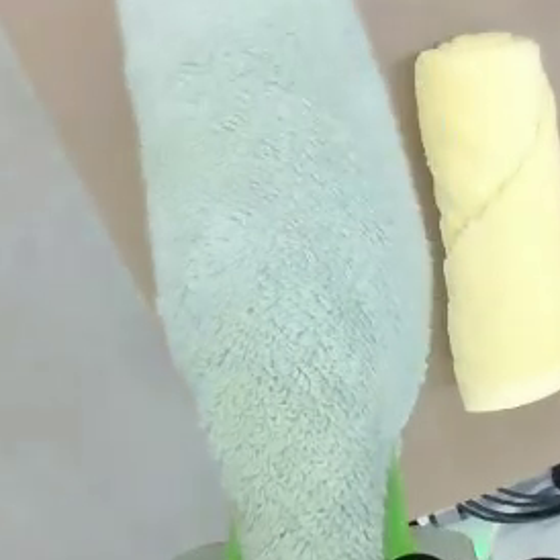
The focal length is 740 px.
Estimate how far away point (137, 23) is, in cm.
17.0
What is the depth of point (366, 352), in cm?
12.8
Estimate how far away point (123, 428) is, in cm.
156.3
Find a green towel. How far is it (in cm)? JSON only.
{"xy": [276, 256], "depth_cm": 13.1}
